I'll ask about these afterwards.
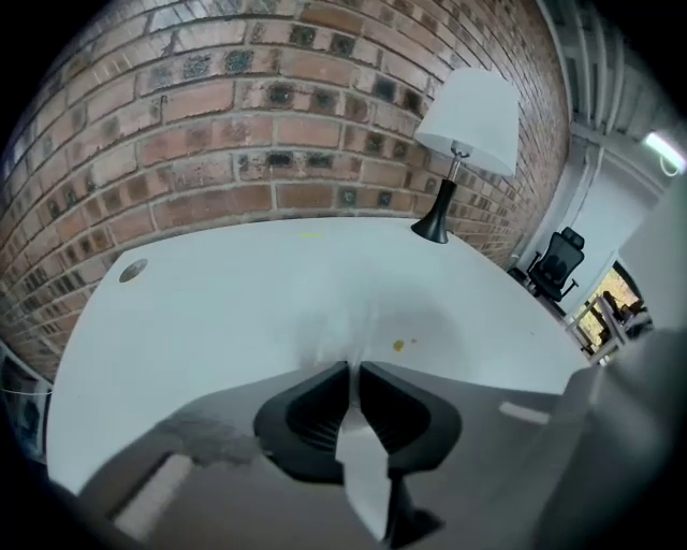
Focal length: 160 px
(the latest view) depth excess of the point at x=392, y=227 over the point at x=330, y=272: 0.152 metres.
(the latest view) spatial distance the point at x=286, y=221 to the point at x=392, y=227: 0.222 metres.
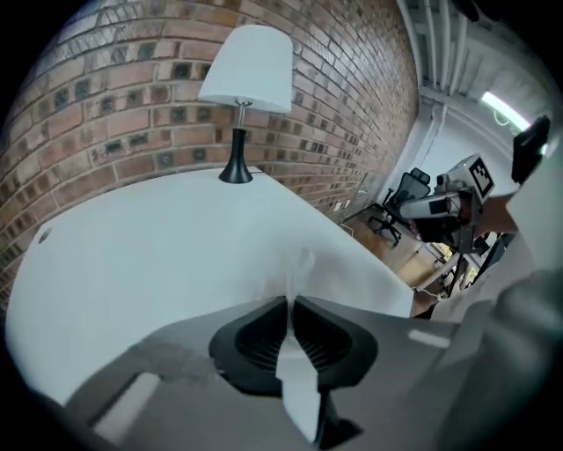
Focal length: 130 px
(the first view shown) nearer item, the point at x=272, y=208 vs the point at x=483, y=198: The point at x=272, y=208.
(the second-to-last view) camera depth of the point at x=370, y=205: 0.346 metres.
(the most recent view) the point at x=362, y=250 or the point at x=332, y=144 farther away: The point at x=332, y=144.
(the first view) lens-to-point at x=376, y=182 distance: 0.312 metres.
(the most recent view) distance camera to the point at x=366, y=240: 1.696 metres.
